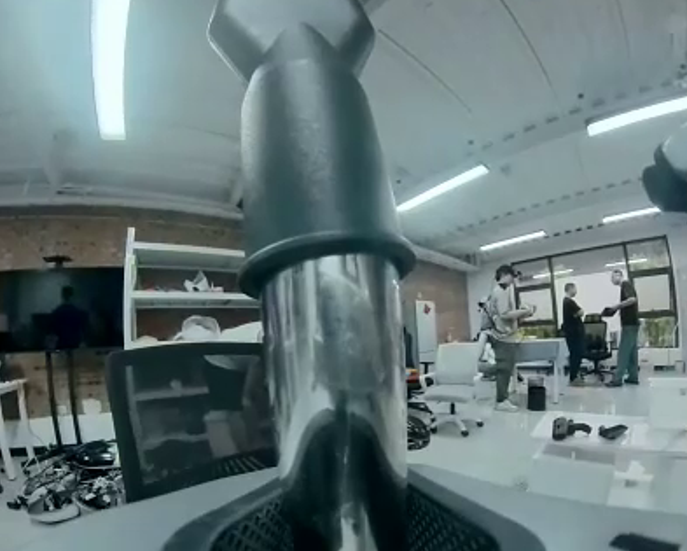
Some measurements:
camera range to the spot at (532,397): 111.8 inches
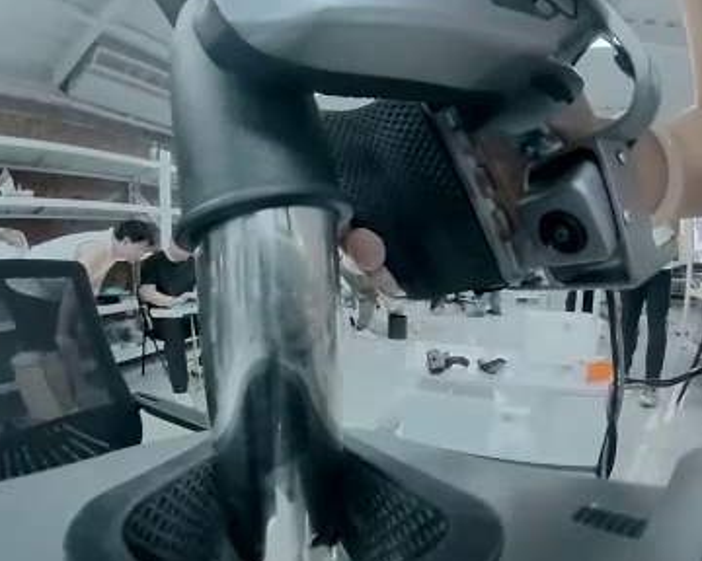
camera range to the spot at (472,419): 56.2 inches
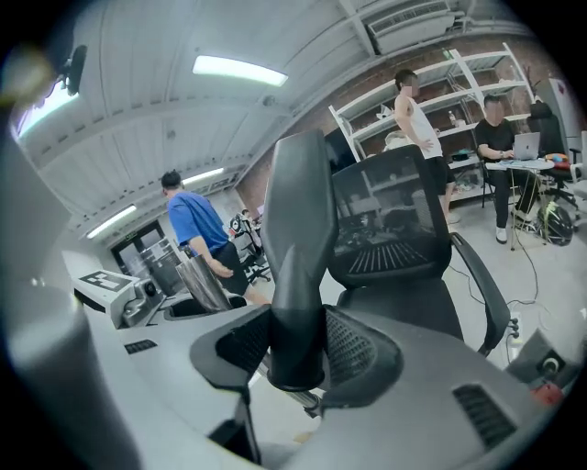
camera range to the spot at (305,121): 100.9 inches
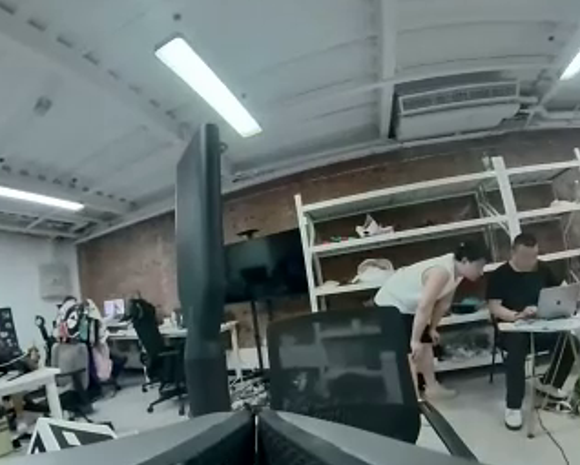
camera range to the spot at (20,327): 129.4 inches
